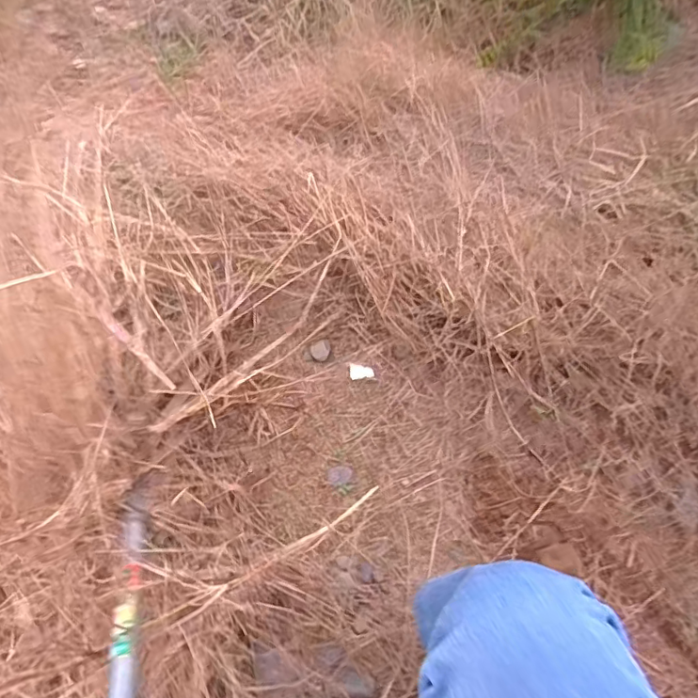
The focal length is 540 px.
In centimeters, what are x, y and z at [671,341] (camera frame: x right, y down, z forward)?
(50.4, -0.3, 90.6)

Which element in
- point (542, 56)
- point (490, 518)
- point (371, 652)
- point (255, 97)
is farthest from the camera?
point (542, 56)

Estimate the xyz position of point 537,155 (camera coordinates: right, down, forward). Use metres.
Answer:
(0.403, -0.408, 1.273)

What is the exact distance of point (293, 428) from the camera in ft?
3.107

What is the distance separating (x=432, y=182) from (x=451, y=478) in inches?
22.35

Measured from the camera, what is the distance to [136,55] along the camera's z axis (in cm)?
171.0

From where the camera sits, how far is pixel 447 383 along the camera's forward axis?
1004 millimetres

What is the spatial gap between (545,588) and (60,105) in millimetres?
1596

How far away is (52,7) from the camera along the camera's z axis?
1.852 m

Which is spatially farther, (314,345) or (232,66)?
(232,66)

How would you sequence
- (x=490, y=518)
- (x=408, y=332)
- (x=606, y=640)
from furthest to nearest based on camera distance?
(x=408, y=332) → (x=490, y=518) → (x=606, y=640)

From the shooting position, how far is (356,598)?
0.771 meters

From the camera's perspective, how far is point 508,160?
126.6 centimetres

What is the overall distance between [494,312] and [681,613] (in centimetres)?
53.4

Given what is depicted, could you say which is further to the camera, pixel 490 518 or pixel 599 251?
pixel 599 251

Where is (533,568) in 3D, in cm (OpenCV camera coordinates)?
(13.1, 15.9, 38.2)

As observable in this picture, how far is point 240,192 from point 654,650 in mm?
1047

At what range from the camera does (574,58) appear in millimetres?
1577

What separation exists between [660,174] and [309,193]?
28.15 inches

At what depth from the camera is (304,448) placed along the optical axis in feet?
3.071

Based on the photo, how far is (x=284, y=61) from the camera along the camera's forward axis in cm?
156.1

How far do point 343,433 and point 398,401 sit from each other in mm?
124

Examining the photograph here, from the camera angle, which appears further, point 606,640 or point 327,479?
point 327,479
